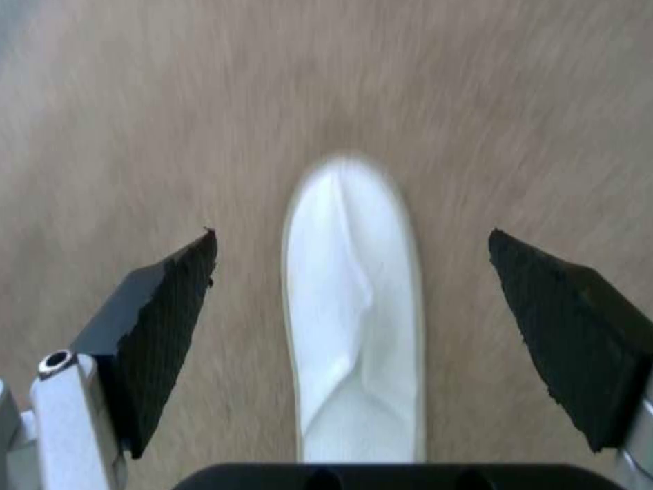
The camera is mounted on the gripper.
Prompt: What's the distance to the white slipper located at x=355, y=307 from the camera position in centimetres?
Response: About 21.5 centimeters from the camera.

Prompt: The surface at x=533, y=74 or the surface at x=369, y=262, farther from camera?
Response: Farther: the surface at x=533, y=74

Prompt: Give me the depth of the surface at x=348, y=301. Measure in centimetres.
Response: It's roughly 21.7 centimeters from the lens.

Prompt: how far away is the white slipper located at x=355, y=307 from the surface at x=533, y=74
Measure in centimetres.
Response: roughly 20.0 centimeters

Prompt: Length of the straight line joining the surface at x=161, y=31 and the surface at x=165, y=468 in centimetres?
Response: Straight line: 39.3 centimeters.

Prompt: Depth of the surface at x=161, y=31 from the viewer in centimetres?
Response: The surface at x=161, y=31 sits about 43.3 centimeters away.

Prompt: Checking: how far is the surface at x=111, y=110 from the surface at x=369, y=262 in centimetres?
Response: About 37.8 centimeters.

